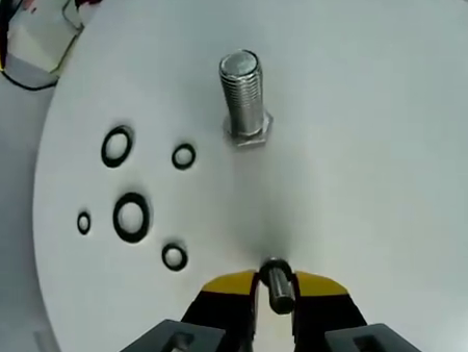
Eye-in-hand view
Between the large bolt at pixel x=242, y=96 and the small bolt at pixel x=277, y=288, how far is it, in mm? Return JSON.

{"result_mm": 91}

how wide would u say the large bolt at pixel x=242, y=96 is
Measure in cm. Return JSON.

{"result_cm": 1.8}

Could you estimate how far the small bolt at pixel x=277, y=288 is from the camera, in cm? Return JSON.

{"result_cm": 9.3}

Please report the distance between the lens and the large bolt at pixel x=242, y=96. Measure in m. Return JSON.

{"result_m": 0.097}

